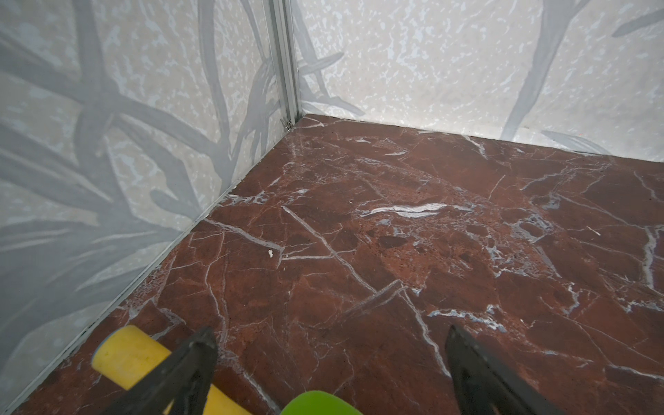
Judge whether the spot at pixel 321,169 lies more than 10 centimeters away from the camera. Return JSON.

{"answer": true}

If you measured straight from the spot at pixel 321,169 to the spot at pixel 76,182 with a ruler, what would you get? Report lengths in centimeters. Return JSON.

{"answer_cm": 24.6}

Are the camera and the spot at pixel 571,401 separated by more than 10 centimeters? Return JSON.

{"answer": true}

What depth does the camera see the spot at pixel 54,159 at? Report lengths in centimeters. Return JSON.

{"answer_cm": 19.3}

